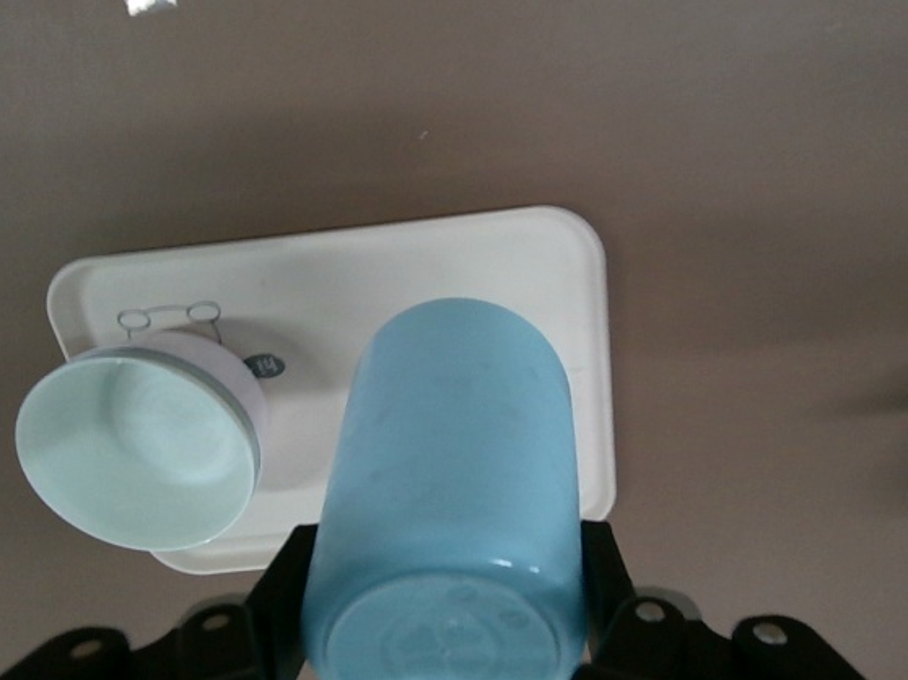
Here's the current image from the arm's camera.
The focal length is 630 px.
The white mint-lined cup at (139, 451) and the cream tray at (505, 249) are 9.7 in apart.
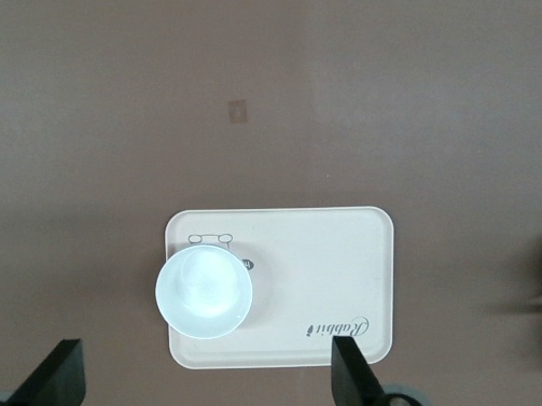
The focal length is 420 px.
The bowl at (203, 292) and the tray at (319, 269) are 6.3 in apart.
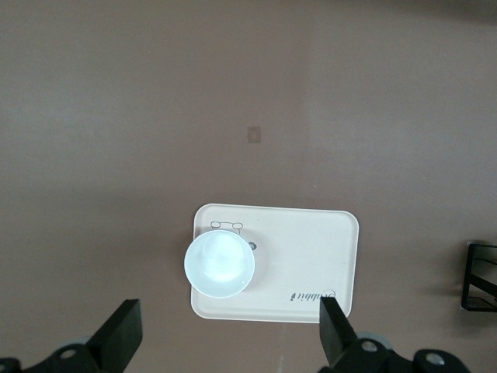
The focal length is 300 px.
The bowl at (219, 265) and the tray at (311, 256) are 6.9 in apart.
